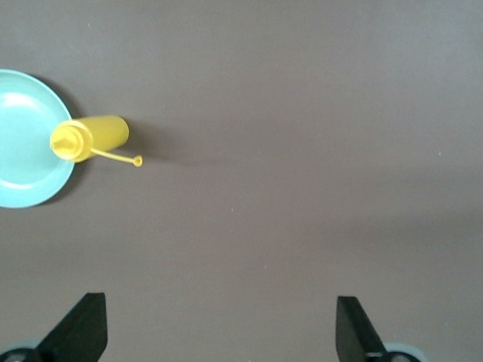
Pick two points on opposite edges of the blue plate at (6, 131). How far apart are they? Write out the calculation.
True size ≈ 19.7 cm
Edges: (6, 70), (6, 206)
Apparent size = 206 − 70 = 136 px
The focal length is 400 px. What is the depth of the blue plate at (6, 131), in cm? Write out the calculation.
Depth = focal length × true size / apparent size = 400 × 19.7 / 136 = 57.9 cm
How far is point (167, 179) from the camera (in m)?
0.594
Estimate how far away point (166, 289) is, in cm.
62.5
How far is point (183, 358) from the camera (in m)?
0.645
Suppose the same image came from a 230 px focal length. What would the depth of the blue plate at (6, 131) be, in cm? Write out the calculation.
Depth = focal length × true size / apparent size = 230 × 19.7 / 136 = 33.3 cm
